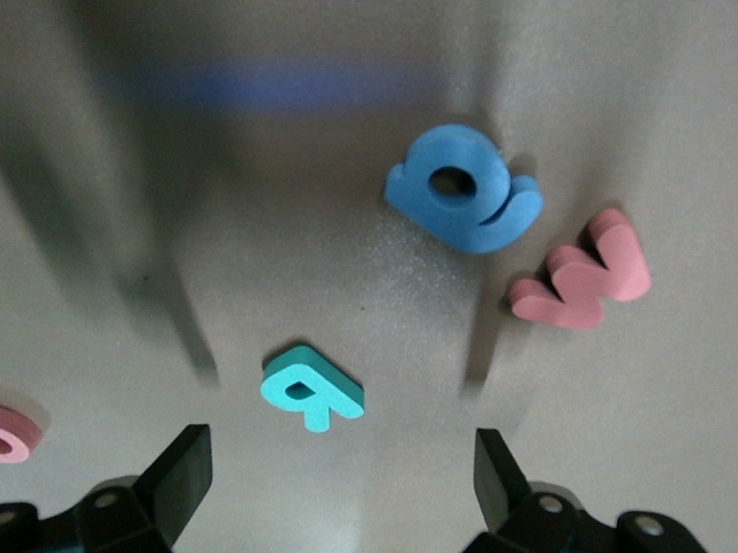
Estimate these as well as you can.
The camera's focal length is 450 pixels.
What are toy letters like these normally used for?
They are used to help children learn the alphabet and spell words.
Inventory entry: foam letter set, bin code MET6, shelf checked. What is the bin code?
MET6
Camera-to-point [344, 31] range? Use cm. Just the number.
8.7
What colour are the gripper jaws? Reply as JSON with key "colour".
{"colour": "black"}
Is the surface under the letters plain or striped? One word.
Plain
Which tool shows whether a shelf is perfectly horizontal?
A spirit level
